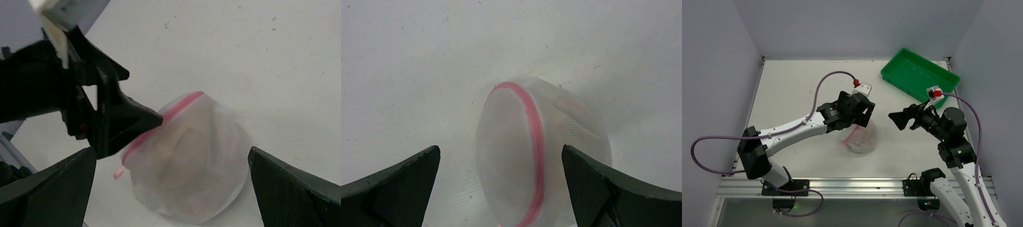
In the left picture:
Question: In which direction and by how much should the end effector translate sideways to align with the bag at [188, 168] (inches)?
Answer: To be in line with the bag at [188, 168], the fingertips should slide 0.8 in right.

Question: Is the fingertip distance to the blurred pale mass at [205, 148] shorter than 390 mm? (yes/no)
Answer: yes

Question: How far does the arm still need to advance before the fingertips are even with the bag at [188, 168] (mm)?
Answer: The fingertips would draw even with the bag at [188, 168] after a forward move of 79 mm.

